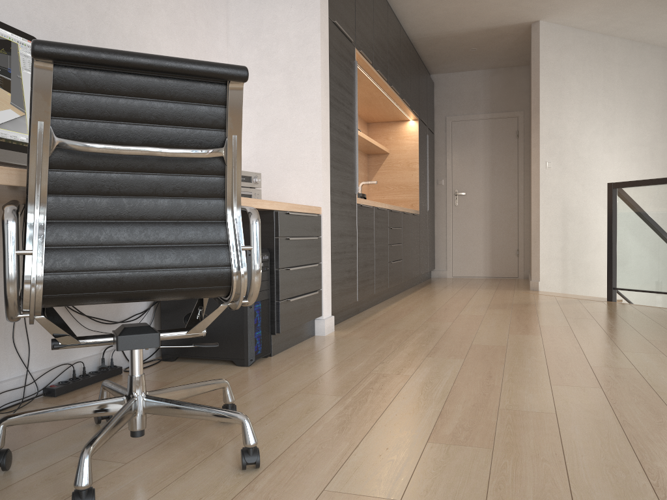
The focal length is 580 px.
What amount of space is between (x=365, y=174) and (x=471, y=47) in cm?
188

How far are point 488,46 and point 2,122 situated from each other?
5802 millimetres

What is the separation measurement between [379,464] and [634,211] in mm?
4055

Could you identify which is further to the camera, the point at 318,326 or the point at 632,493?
the point at 318,326

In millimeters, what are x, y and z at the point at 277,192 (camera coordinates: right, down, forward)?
(-336, -343, 3440)

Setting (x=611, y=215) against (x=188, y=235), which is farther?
(x=611, y=215)

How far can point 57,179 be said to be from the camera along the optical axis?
130cm

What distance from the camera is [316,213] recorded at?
3269mm

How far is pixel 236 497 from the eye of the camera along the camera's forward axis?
4.27 ft

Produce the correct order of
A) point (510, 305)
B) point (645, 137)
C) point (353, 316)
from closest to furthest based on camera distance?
point (353, 316) → point (510, 305) → point (645, 137)

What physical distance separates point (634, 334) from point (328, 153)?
2059 millimetres

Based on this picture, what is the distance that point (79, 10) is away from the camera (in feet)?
7.67

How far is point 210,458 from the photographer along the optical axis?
1.52 m

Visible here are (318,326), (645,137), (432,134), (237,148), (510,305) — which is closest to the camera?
(237,148)

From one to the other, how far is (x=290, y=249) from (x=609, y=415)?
161 cm

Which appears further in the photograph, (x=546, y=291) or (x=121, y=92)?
(x=546, y=291)

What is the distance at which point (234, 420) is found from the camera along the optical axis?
1436 mm

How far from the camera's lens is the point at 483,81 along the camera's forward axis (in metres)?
7.47

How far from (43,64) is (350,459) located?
118 centimetres

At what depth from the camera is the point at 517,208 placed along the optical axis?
7.38 meters

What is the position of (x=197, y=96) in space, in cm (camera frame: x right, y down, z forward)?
(-32, -37, 137)

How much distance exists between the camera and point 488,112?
7455mm

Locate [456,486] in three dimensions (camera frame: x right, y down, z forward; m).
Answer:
(0.29, 0.55, 1.34)
